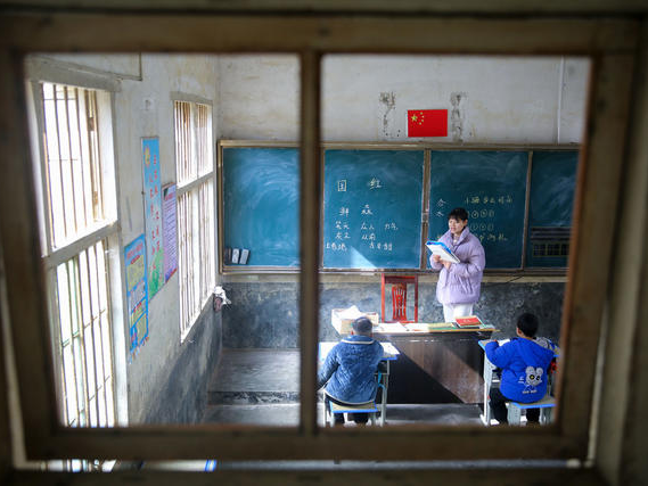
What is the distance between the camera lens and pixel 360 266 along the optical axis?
18.2ft

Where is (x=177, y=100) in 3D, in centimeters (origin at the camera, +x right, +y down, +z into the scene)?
(-97, -94, 369)

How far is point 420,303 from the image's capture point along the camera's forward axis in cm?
568

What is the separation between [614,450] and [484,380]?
349 centimetres

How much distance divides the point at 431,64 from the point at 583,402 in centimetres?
479

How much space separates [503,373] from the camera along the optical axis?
377 centimetres

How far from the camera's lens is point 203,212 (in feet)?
16.0

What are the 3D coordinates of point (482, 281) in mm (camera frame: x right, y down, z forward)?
(1607, 393, 5666)

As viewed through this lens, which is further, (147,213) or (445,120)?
(445,120)

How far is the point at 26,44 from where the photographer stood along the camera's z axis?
931mm

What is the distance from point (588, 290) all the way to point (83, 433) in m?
1.01

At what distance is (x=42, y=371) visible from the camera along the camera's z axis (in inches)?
41.5

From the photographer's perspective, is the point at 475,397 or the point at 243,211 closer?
the point at 475,397

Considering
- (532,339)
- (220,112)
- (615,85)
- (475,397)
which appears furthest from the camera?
(220,112)

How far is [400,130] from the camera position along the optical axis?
5.49 meters

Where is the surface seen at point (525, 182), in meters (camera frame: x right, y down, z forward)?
(1.98, -0.59, 5.47)

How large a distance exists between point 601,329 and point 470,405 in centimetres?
391

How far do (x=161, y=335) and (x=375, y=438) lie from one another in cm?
248

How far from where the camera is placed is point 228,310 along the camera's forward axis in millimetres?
5651

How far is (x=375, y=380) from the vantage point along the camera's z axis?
3.87 meters

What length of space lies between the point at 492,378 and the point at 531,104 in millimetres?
2834

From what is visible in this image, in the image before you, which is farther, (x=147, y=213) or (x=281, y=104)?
(x=281, y=104)

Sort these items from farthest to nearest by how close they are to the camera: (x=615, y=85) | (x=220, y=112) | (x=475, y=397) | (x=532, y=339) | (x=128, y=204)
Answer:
1. (x=220, y=112)
2. (x=475, y=397)
3. (x=532, y=339)
4. (x=128, y=204)
5. (x=615, y=85)
